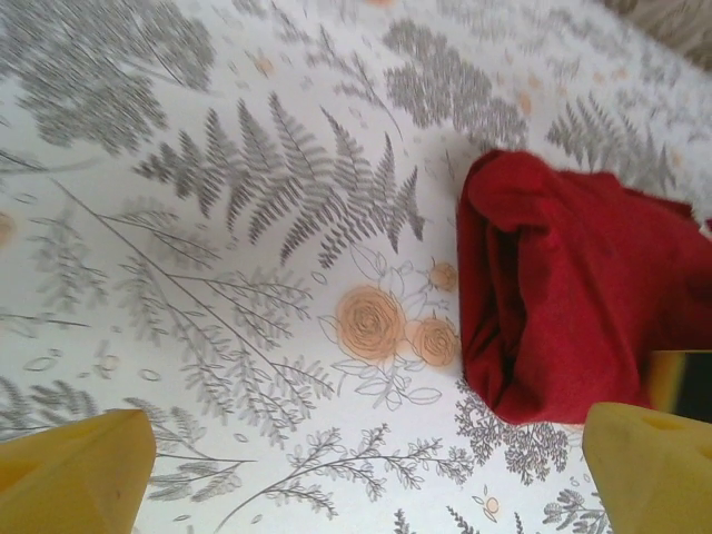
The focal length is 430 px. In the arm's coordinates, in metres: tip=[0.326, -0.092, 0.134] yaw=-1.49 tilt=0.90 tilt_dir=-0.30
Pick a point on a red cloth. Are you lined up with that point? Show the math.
Red cloth: at (586, 272)
Spot straight below the gripper: (258, 430)
Error right in the image ~ 0.140 m
Error up in the image ~ 0.070 m
Image right, in the arm's axes = (cos(yaw), sin(yaw)) = (cos(-1.49), sin(-1.49)) = (0.081, -0.997)
Image up, in the arm's axes = (-sin(yaw), cos(yaw)) = (0.997, 0.081)
Move = error right * image right + error up * image up = 0.140 * (0.081, -0.997) + 0.070 * (0.997, 0.081) = (0.081, -0.134) m
New position = tip + move = (0.326, -0.092) + (0.081, -0.134) = (0.407, -0.226) m
Distance to move = sqrt(0.081**2 + (-0.134)**2) = 0.157 m
Lined up (within 0.02 m)? 0.157 >= 0.02, so no
